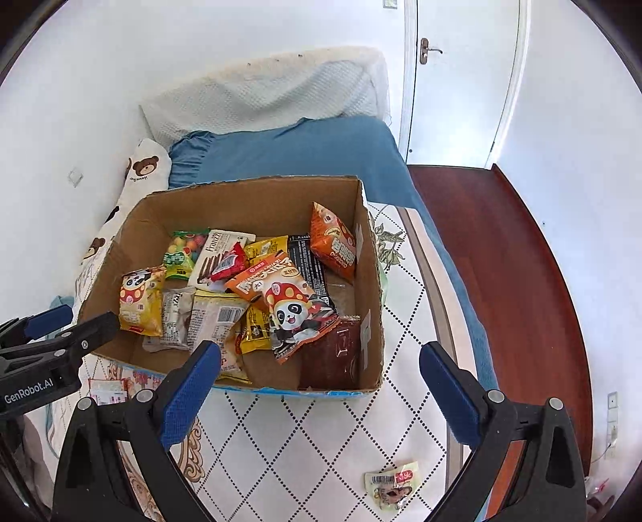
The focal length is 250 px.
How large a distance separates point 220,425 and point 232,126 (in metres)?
1.556

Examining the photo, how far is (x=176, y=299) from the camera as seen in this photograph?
27.8 centimetres

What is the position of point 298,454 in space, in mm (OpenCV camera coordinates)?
(-22, 196, 214)

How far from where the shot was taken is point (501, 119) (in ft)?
3.951

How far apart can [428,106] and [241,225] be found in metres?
1.601

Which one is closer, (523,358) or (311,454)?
(311,454)

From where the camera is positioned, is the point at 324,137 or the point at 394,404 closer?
the point at 394,404

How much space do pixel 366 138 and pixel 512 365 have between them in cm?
135.8

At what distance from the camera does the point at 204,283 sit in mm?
302

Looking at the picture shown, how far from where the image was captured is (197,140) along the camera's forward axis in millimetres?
1235

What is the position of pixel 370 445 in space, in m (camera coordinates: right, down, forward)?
(0.056, 0.187, 0.216)

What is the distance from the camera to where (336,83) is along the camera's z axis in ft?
3.554

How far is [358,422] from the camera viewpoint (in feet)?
0.755

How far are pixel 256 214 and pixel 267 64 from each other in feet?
4.126

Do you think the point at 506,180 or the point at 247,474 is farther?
the point at 506,180

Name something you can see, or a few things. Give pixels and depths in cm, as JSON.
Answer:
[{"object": "dark red packet", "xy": [333, 353], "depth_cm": 24.9}, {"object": "white door", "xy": [454, 80], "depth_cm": 103.9}, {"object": "orange panda-print bag", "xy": [289, 296], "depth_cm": 25.2}, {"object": "orange crisp bag", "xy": [335, 240], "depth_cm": 28.9}, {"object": "patterned quilt", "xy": [321, 438], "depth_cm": 22.4}, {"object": "black packet", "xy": [309, 260], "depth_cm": 30.6}]

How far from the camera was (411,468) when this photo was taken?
193 millimetres

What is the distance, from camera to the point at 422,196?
1506 mm
